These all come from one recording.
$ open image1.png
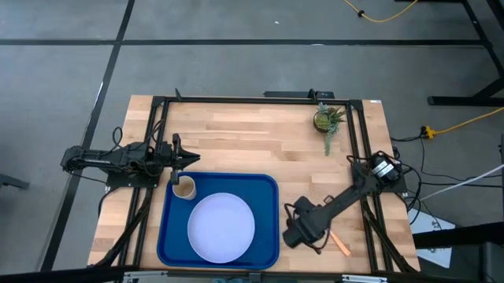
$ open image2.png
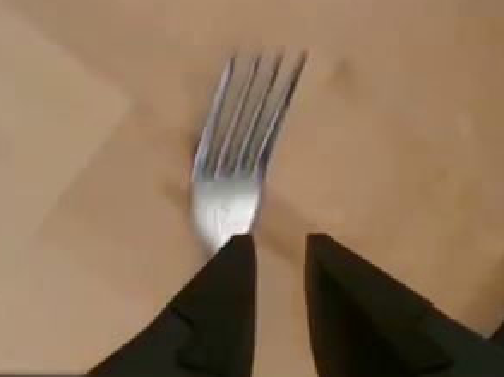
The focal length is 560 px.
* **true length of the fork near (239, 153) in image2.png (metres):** 0.066
